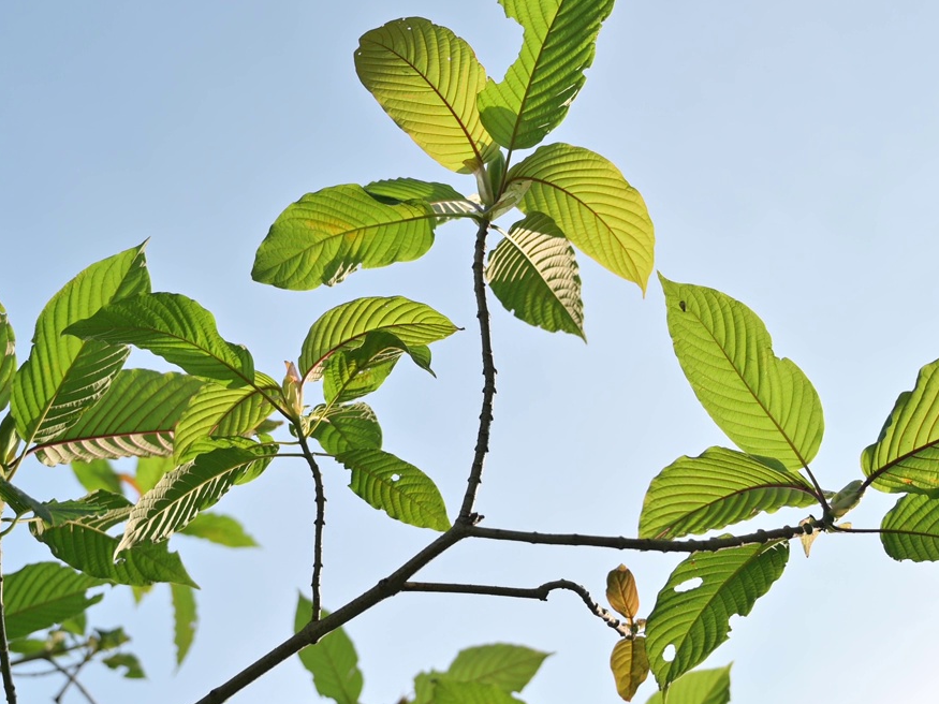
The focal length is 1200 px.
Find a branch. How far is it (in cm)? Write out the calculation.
Pixel: (486, 379)
Endpoints: (470, 522), (486, 222)
Span in the image = √((486 - 470)² + (522 - 222)²) = 300 px
Actual span ≈ 14.1 cm
Distance = focal length · actual span / span in the image = 1200 · 14.1 / 300 = 56.4 cm
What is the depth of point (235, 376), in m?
0.575
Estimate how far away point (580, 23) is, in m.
0.582
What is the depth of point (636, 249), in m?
0.614
